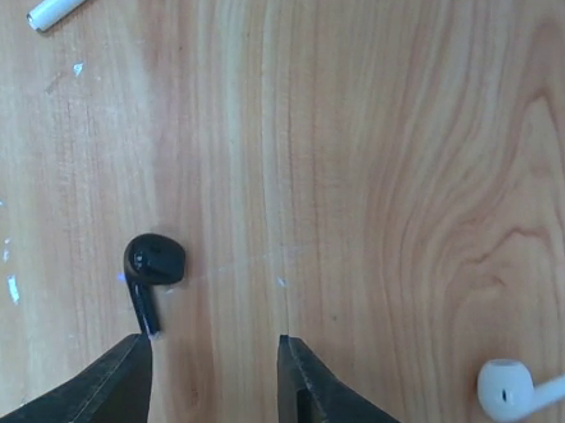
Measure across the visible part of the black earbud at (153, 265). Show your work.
Physical span ≈ 2.4 cm
Endpoints: (135, 308), (166, 237)
Apparent span = √((166 − 135)² + (308 − 237)²) = 77 px
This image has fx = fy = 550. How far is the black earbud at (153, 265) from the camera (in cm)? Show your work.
Distance from the camera = focal length × physical span / apparent span = 550 × 2.4 / 77 = 17.1 cm
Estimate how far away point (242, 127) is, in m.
0.17
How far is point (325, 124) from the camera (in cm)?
16.4
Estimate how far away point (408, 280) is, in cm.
16.8
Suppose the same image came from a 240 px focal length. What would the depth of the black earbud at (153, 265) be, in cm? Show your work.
Distance from the camera = focal length × physical span / apparent span = 240 × 2.4 / 77 = 7.5 cm
